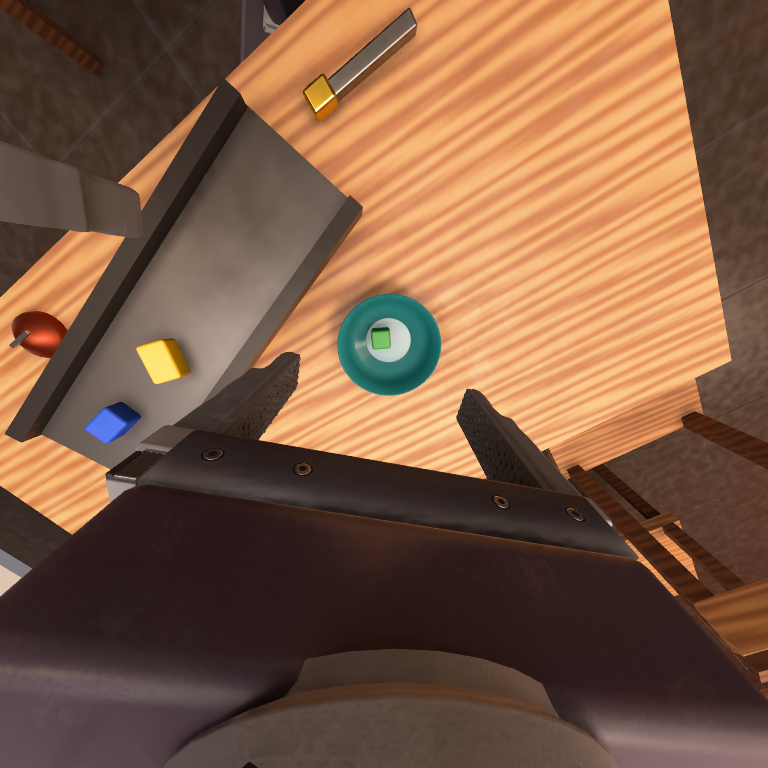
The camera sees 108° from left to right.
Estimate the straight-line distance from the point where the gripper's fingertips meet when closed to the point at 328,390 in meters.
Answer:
0.300

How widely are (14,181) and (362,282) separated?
335 millimetres

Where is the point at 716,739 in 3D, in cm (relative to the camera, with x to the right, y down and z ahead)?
(4.5, 4.8, 3.7)

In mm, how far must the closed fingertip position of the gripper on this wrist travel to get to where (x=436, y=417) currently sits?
325

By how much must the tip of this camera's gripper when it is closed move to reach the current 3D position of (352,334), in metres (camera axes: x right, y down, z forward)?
(-0.046, -0.077, 0.230)

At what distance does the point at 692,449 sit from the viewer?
4.799 ft

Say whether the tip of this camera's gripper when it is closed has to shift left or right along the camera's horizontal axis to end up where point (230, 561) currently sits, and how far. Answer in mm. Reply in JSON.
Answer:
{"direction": "left", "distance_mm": 23}

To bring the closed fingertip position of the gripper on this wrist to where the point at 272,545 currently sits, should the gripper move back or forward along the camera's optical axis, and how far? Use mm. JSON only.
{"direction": "back", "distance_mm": 139}

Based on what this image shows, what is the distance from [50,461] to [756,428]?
269.3 centimetres

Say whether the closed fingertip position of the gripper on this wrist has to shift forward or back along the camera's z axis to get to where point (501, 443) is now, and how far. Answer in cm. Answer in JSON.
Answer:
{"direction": "back", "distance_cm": 5.5}

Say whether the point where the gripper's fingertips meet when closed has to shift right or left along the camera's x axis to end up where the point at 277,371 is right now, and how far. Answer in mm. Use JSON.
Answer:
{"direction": "left", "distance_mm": 54}

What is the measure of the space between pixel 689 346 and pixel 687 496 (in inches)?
71.74

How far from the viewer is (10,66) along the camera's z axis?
895mm

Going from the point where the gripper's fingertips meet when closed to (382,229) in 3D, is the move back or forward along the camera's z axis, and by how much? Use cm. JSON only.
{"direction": "forward", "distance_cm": 19.7}

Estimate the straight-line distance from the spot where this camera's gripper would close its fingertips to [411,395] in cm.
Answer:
29.4

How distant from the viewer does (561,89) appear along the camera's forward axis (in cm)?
33.0

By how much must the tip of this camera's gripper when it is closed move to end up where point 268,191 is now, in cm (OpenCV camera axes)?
(-12.7, -21.6, 12.1)

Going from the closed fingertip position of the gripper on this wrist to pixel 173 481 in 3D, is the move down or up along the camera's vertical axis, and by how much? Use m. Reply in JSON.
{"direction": "down", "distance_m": 0.017}

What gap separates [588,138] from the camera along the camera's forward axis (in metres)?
0.347

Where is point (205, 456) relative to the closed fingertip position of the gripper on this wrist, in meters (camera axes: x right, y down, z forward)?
(-0.039, 0.014, -0.123)
